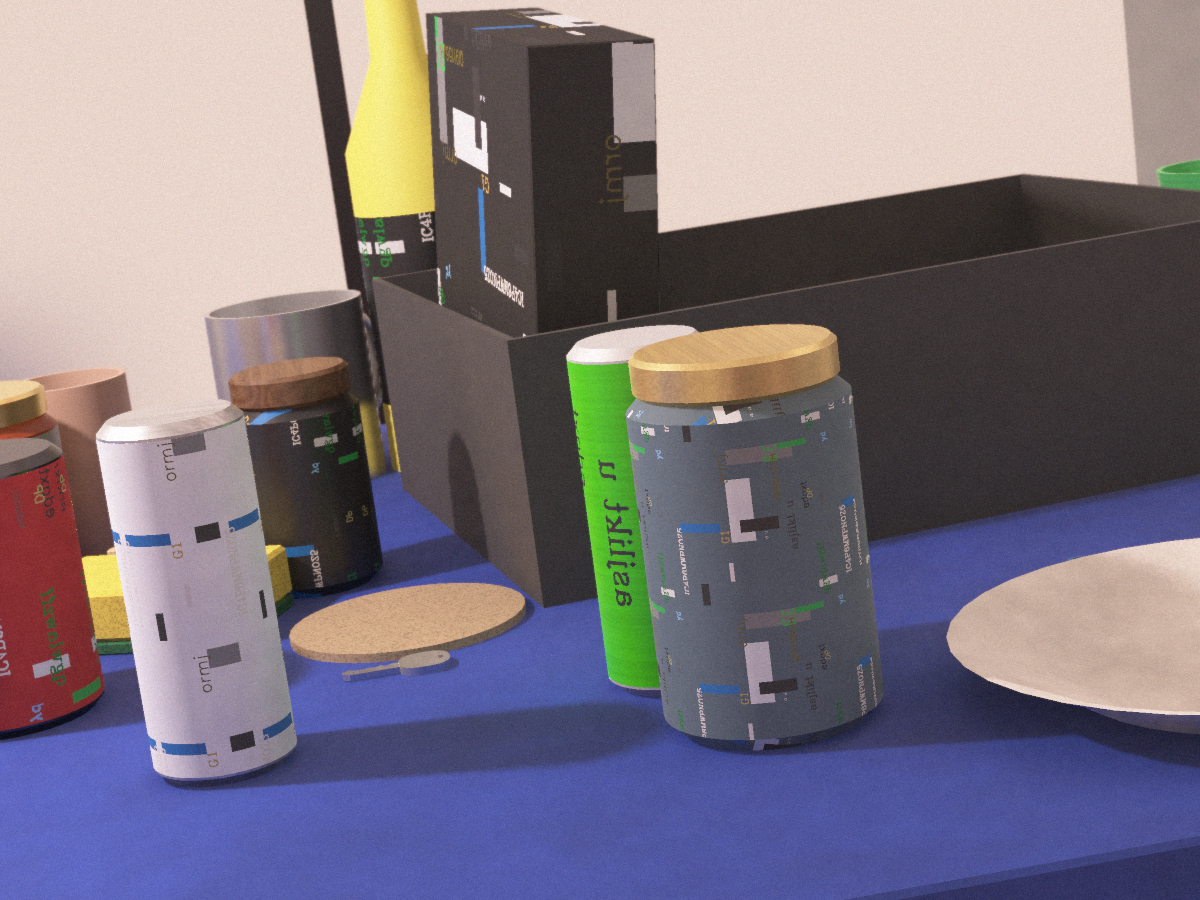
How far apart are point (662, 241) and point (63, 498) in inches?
18.80

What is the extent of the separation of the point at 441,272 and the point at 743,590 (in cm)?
50.0

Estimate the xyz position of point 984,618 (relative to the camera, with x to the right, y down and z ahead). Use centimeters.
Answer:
(14.2, 6.2, 84.0)

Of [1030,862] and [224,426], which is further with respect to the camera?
[224,426]

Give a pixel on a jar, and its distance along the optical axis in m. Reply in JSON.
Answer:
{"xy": [754, 536], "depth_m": 0.766}

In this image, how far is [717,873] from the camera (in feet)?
2.253

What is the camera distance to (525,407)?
98.6 cm

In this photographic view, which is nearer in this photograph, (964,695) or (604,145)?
(964,695)

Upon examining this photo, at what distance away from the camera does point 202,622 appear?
808 millimetres

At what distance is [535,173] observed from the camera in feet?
3.393

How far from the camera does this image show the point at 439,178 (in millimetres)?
1211

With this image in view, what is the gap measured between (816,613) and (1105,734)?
10.4cm

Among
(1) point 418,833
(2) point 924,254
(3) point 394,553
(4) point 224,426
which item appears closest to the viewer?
(1) point 418,833

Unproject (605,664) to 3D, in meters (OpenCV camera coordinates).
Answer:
(0.002, 0.086, 0.910)

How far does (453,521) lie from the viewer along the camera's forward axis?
3.815ft

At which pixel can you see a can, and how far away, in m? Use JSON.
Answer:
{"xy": [197, 591], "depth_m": 0.806}

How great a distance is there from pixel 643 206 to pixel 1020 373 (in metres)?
0.190

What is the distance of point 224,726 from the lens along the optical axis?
2.679 feet

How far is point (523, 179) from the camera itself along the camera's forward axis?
41.20 inches
